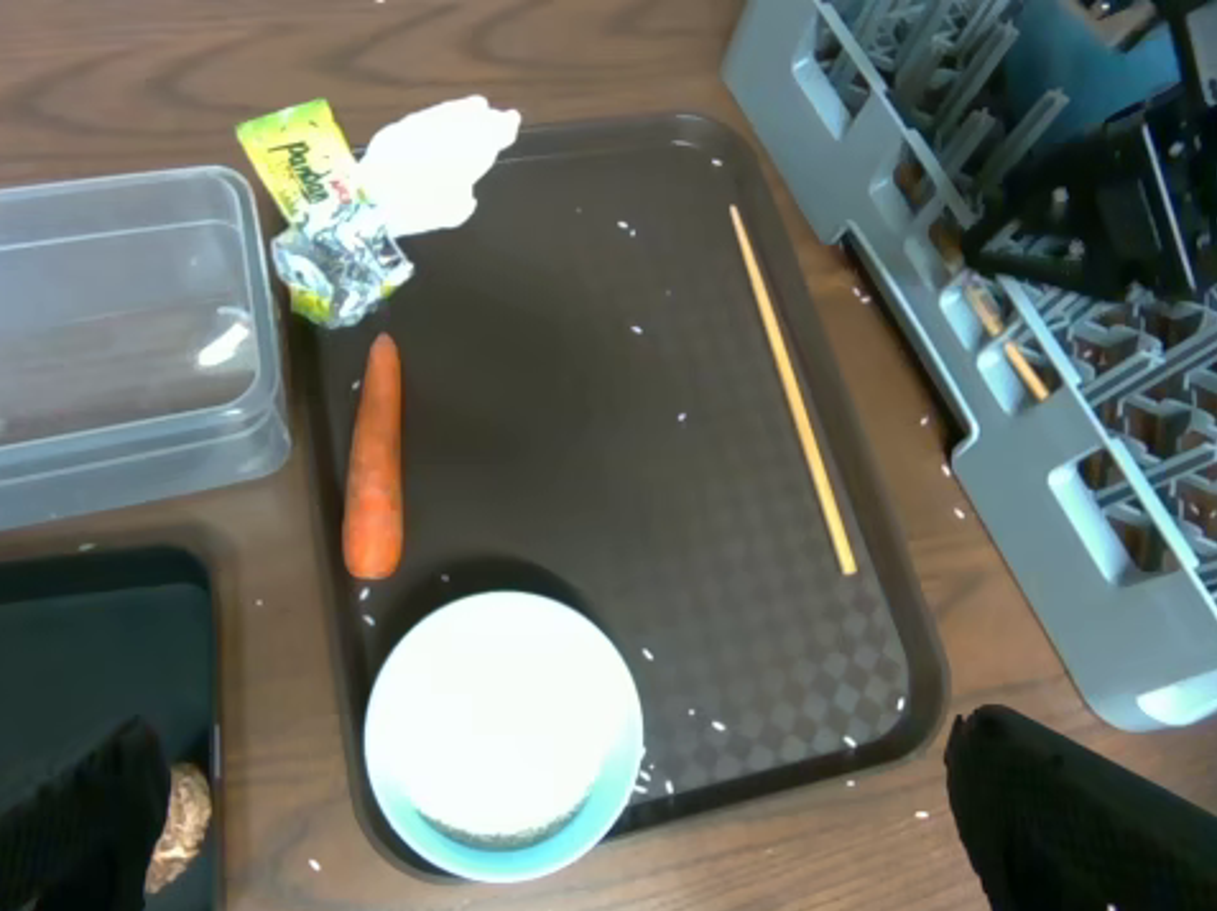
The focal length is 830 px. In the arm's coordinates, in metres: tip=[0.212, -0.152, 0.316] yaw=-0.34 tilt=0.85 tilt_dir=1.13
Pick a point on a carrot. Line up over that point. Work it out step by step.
Carrot: at (376, 511)
Spot straight below the gripper: (472, 783)
Gap right in the image ≈ -0.054 m
Gap up in the image ≈ 0.124 m
Image right, in the arm's axes = (cos(yaw), sin(yaw)) = (cos(-0.34), sin(-0.34)) = (0.943, -0.333)
Image up, in the arm's axes = (-sin(yaw), cos(yaw)) = (0.333, 0.943)
Move = gap right × image right + gap up × image up = -0.054 × (0.943, -0.333) + 0.124 × (0.333, 0.943) = (-0.010, 0.135) m
Target = tip + move = (0.212, -0.152) + (-0.010, 0.135) = (0.202, -0.017) m
Distance to move = √((-0.010)² + 0.135²) = 0.135 m
Lined up before moving (within 0.02 m)? 0.135 ≥ 0.02, so no
